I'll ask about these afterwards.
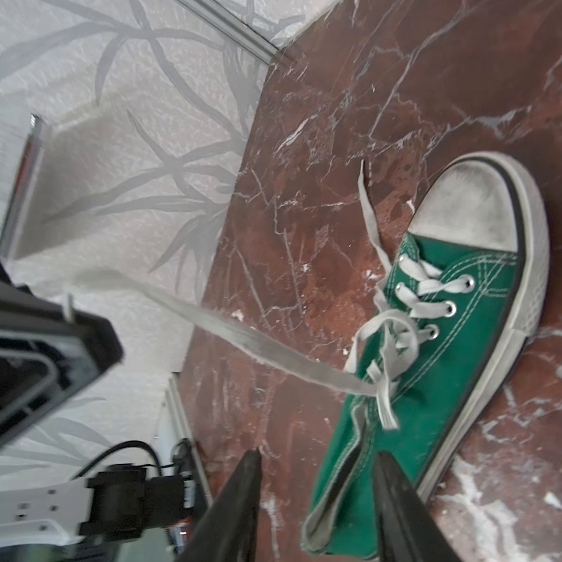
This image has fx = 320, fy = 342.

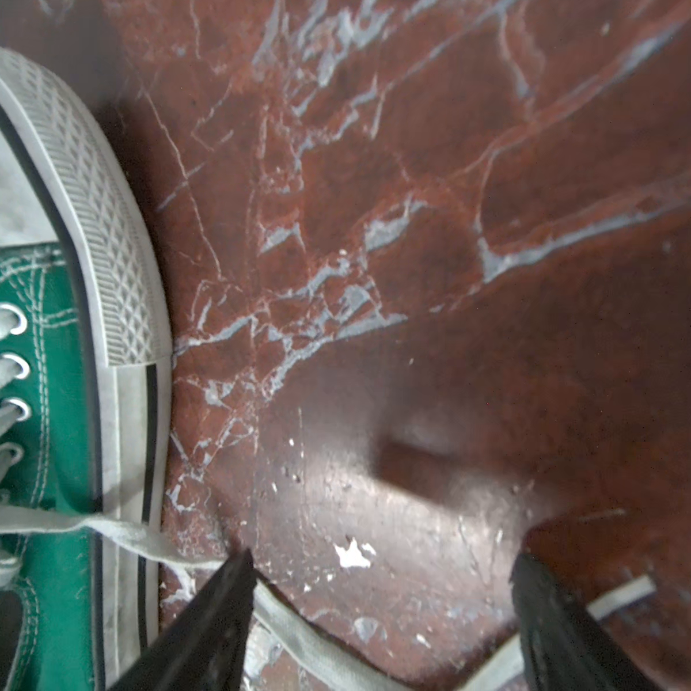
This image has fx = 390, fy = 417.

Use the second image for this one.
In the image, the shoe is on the left.
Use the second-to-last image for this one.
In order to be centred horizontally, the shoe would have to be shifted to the left.
